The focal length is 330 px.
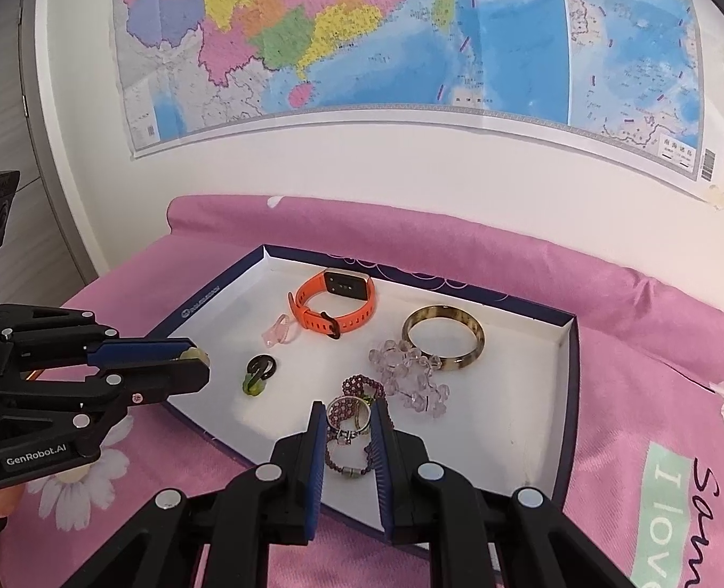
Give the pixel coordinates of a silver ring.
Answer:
(347, 415)

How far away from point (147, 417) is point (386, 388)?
7.01 inches

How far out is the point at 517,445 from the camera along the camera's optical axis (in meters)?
0.162

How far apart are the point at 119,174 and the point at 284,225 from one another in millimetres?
629

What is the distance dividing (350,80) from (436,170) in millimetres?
131

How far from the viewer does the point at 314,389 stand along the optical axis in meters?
0.209

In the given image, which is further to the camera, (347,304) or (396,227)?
(396,227)

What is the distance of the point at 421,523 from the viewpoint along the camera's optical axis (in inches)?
2.41

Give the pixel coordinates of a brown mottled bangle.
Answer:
[443,343]

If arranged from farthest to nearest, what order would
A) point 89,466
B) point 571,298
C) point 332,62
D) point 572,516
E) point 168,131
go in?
1. point 168,131
2. point 332,62
3. point 571,298
4. point 89,466
5. point 572,516

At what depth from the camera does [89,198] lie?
864 millimetres

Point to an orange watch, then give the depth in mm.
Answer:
(337, 303), 282 mm

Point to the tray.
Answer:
(566, 388)

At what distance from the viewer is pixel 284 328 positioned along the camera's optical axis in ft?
0.828

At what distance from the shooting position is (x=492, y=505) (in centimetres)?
6.6

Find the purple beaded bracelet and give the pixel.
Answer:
(355,388)

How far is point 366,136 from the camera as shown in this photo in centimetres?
31.9

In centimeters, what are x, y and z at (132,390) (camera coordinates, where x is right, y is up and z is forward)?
(-9.6, -3.8, 10.8)

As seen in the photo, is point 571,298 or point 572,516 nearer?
point 572,516

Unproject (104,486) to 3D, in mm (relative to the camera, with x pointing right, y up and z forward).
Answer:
(-177, -126, 141)

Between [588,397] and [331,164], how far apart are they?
1.128 feet

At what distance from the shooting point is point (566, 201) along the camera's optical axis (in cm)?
24.9
